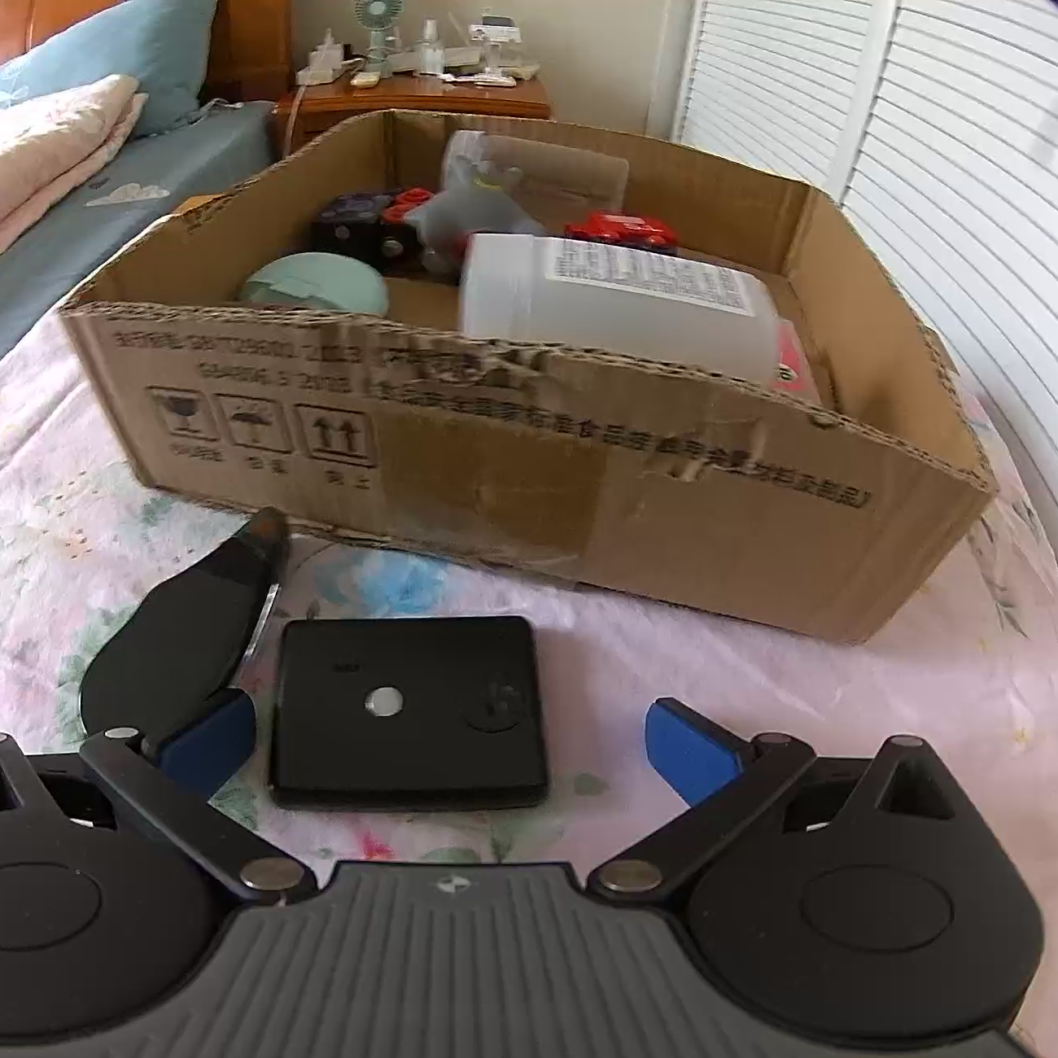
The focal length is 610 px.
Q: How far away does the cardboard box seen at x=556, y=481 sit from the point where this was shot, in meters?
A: ~0.140 m
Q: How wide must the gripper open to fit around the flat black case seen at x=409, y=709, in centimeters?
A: ~6.7 cm
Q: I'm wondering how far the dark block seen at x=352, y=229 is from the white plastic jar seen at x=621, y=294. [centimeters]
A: ~15.1 cm
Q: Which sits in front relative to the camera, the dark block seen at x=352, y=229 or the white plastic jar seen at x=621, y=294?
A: The white plastic jar
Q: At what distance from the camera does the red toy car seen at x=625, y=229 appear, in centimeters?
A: ~23.6 cm
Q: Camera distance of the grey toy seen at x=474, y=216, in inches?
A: ~8.4 in
